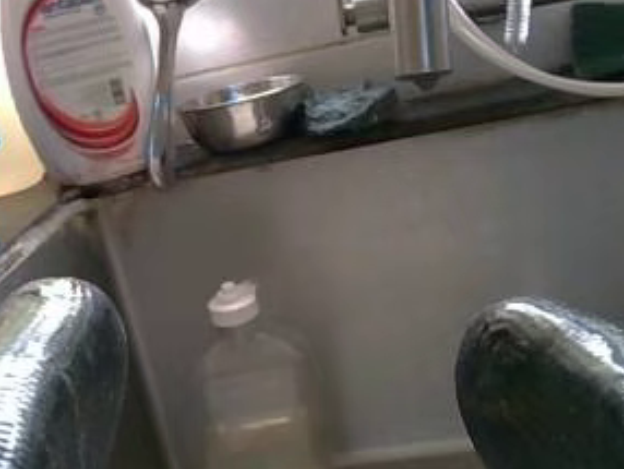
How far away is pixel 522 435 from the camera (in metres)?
0.091

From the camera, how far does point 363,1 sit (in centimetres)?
52.9

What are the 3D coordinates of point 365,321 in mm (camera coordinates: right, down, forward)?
(36, 58, 567)

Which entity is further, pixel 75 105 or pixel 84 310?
pixel 75 105

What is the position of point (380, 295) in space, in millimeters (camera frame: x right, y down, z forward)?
(45, 40, 560)

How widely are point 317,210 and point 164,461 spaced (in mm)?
209

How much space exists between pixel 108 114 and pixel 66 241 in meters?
0.087

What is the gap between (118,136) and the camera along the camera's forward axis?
54.6cm

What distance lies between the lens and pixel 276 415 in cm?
52.1

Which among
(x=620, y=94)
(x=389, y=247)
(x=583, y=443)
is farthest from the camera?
(x=389, y=247)

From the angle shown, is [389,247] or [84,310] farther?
[389,247]

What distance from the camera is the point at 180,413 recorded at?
58.7 centimetres

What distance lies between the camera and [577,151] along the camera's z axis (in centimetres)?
52.1

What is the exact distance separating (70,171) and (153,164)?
0.055m

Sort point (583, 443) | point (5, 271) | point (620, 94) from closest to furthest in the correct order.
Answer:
1. point (583, 443)
2. point (5, 271)
3. point (620, 94)

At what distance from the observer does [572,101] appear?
0.511 metres

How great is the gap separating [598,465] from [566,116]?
469 millimetres

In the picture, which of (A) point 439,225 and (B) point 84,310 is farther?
(A) point 439,225

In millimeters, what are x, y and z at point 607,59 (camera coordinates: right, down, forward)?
(174, -102, 525)

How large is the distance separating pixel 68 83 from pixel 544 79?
0.285 meters

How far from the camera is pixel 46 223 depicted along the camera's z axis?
501mm

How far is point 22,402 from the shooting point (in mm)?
68

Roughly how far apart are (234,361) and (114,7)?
0.758 feet
